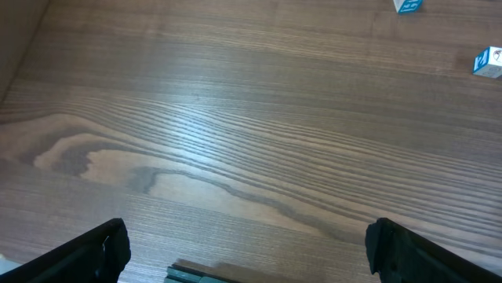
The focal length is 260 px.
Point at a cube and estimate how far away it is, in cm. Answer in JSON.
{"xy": [489, 59], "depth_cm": 34.9}
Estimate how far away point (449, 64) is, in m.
0.386
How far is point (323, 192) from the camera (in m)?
0.362
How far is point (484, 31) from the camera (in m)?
0.392
